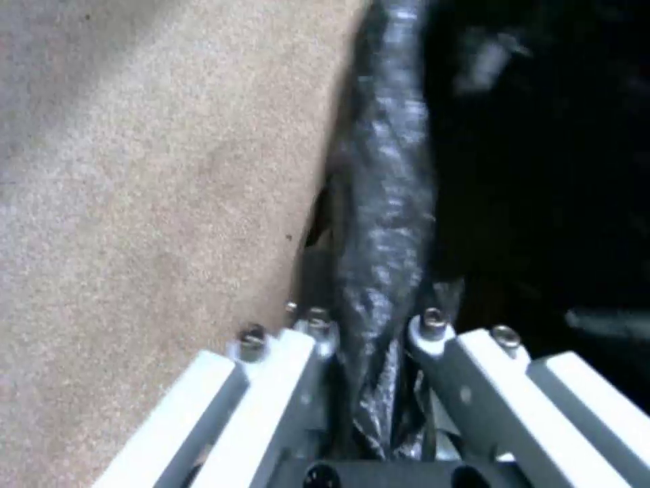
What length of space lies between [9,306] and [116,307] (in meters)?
0.074

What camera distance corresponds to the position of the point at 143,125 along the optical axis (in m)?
0.319

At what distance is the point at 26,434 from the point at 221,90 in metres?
0.275

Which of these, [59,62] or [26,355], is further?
[59,62]

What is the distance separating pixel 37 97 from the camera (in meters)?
0.297

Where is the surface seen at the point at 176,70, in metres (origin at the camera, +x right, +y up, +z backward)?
(-0.156, 0.134, -0.343)

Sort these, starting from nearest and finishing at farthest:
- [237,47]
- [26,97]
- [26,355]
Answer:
[26,355] < [26,97] < [237,47]

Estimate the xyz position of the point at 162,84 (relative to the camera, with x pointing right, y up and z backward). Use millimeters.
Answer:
(-166, 120, -335)

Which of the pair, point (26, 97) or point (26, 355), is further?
point (26, 97)

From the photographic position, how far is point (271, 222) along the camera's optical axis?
329mm

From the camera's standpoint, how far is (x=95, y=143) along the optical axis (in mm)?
301

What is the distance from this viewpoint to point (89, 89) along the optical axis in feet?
1.024

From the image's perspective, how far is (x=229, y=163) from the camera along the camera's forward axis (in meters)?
0.333

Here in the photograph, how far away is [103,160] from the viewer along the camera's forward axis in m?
0.300

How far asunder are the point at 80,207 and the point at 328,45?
0.954ft

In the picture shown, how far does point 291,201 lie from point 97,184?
0.176m

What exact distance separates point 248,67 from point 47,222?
220mm

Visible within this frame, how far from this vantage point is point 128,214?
294mm

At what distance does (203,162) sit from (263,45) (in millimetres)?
132

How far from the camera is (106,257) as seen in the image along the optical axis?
0.920ft

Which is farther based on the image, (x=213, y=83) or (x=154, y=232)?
(x=213, y=83)

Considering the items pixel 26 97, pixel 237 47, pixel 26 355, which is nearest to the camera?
pixel 26 355

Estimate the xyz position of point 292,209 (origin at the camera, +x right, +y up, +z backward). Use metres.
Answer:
(-0.033, 0.025, -0.338)
